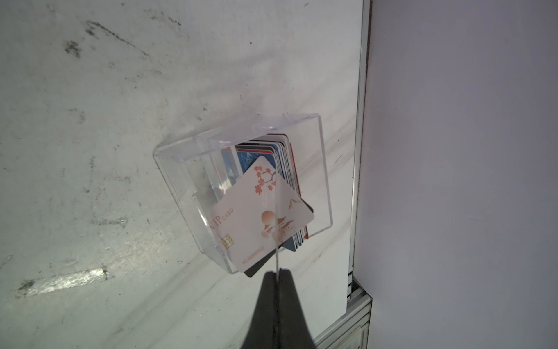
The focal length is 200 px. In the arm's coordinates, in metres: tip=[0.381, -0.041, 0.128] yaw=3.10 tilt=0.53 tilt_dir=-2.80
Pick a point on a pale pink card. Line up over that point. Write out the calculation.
Pale pink card: pixel (247, 217)
Where the gripper would land: (235, 219)
Gap right in the picture: about 0.008 m
Gap up in the picture: about 0.002 m
Picture right, in the arm's axes = (cos(yaw), sin(yaw)) = (cos(3.10), sin(3.10)) = (-0.999, 0.042)
Picture up, in the arm's axes = (-sin(yaw), cos(yaw)) = (-0.042, -0.999)
Move = gap right * picture right + gap up * picture up = 0.008 * (-0.999, 0.042) + 0.002 * (-0.042, -0.999) = (-0.008, -0.002) m
New position = tip + move = (0.381, -0.041) + (-0.008, -0.002) = (0.373, -0.043) m
Length of the move = sqrt((-0.008)^2 + (-0.002)^2) = 0.008 m
Lined up to begin with (within 0.02 m)? 0.008 < 0.02, so yes
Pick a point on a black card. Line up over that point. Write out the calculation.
Black card: pixel (253, 270)
Where the gripper would land: (235, 219)
Gap right in the picture: about 0.011 m
Gap up in the picture: about -0.044 m
Picture right, in the arm's axes = (cos(yaw), sin(yaw)) = (cos(3.10), sin(3.10)) = (-0.999, 0.042)
Picture up, in the arm's axes = (-sin(yaw), cos(yaw)) = (-0.042, -0.999)
Move = gap right * picture right + gap up * picture up = 0.011 * (-0.999, 0.042) + (-0.044) * (-0.042, -0.999) = (-0.009, 0.044) m
New position = tip + move = (0.381, -0.041) + (-0.009, 0.044) = (0.372, 0.003) m
Length of the move = sqrt((-0.009)^2 + 0.044^2) = 0.045 m
Lined up to begin with (within 0.02 m)? 0.045 >= 0.02, so no
